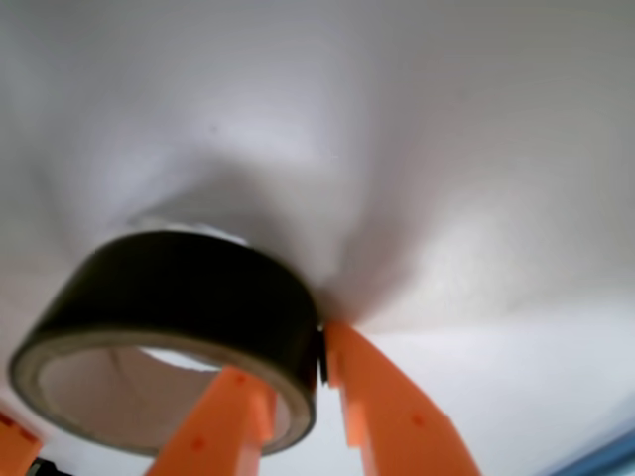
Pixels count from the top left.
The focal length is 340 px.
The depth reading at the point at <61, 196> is 5.4 cm.
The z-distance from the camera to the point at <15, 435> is 12.6 cm.
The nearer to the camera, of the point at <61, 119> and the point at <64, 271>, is the point at <61, 119>.
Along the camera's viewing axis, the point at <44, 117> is 4.5 cm out.
